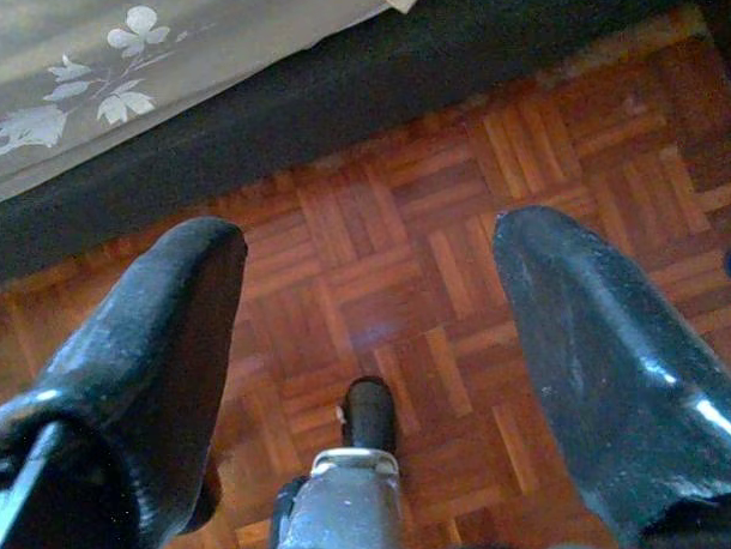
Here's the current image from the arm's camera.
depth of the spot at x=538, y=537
~660 mm
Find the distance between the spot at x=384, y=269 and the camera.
~690 mm
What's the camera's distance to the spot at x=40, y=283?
~737 mm
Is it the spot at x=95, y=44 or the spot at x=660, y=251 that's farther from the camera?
the spot at x=660, y=251
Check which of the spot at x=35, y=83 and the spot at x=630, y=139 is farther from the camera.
the spot at x=630, y=139
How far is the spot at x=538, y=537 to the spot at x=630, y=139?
~567 mm
